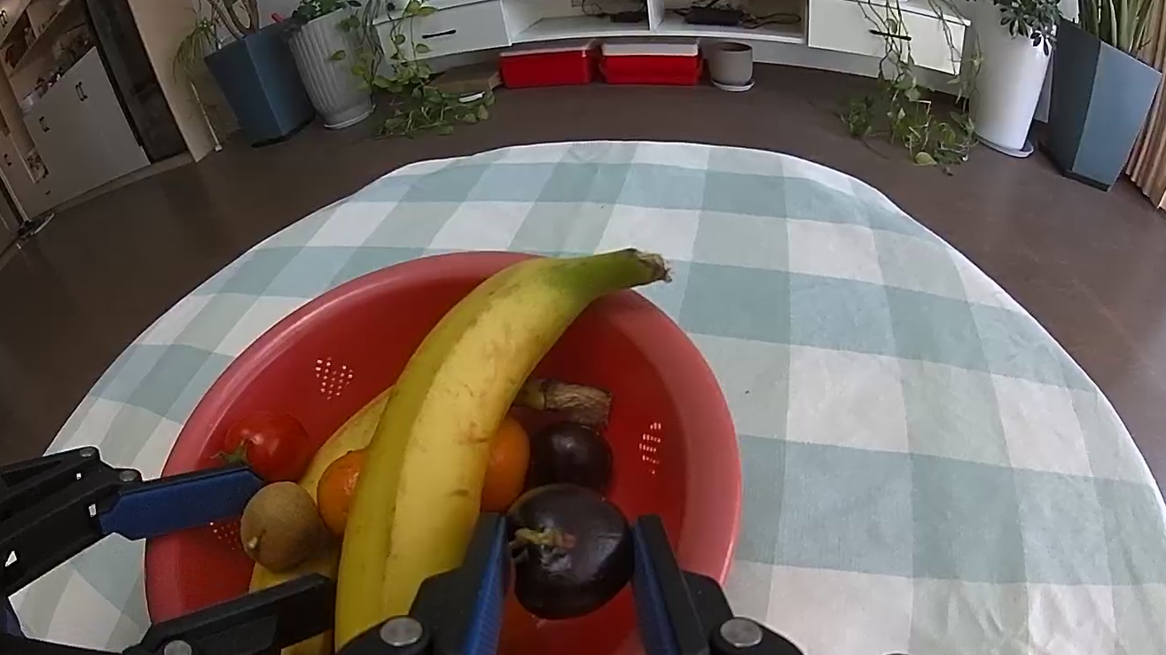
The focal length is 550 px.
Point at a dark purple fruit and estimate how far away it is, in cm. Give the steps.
Location: (572, 544)
Opposite edges: (513, 556), (631, 542)
Apparent size = sqrt((631 - 513)^2 + (556 - 542)^2) = 119 px
True size: about 2.5 cm
Depth = focal length * true size / apparent size = 550 * 2.5 / 119 = 11.6 cm
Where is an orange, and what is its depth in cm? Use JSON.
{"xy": [335, 480], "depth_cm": 15.7}
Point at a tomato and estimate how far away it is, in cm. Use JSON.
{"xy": [271, 440], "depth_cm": 17.3}
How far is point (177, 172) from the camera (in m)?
2.254
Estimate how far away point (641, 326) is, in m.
0.175
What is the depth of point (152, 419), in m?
0.255
